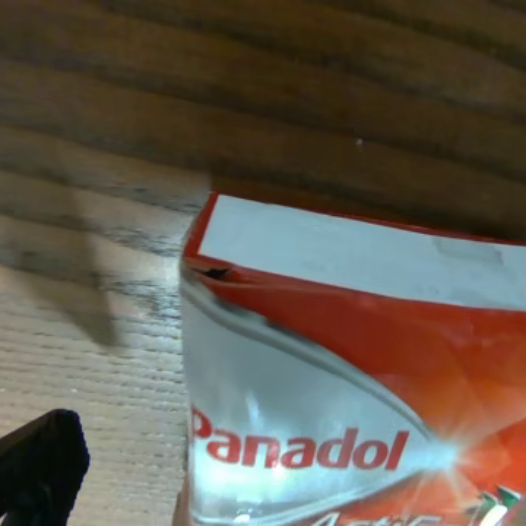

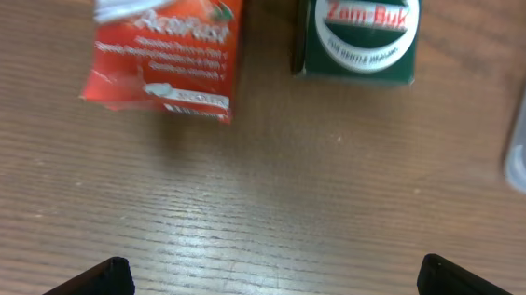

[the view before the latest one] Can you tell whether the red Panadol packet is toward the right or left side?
Right

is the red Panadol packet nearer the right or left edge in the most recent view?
Left

